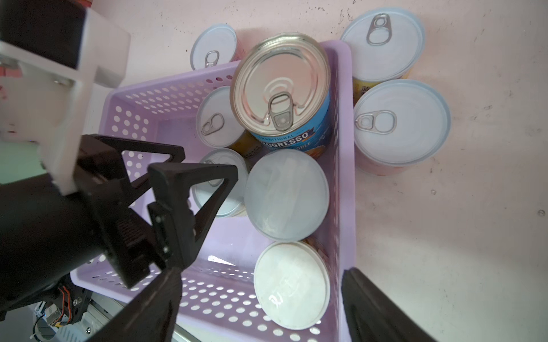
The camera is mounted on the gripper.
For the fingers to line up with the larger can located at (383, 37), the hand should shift 11.7cm right.
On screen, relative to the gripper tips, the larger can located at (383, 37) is higher.
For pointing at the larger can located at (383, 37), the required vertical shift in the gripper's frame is up.
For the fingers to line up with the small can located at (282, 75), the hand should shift 1.4cm right.
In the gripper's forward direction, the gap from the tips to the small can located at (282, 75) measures 12.0cm.
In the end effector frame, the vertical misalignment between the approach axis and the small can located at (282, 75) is 8.2cm up.
